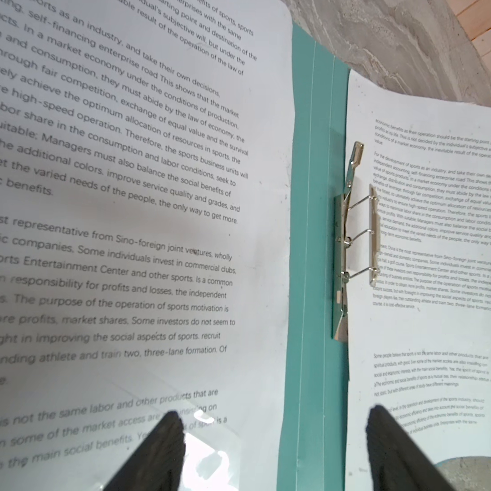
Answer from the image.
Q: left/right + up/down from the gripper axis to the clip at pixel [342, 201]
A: 0.050 m right and 0.020 m up
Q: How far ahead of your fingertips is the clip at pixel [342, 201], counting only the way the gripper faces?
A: 0.145 m
